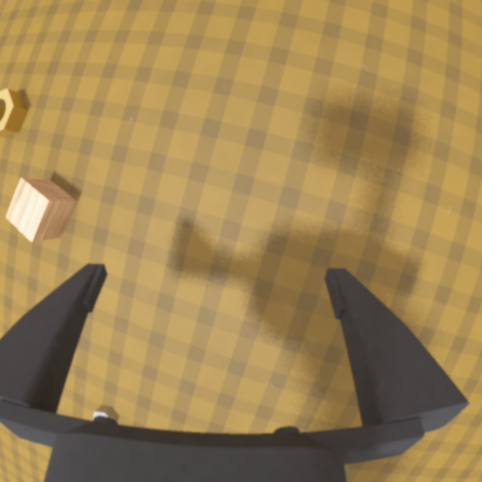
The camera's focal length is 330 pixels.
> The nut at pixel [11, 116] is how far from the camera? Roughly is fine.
19 cm
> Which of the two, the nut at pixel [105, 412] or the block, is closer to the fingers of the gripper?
The block
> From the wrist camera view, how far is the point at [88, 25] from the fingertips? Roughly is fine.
20 cm
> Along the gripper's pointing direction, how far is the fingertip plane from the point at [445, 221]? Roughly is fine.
5 cm
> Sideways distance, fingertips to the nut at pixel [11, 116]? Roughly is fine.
15 cm to the left
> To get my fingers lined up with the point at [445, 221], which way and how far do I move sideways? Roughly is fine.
13 cm to the right
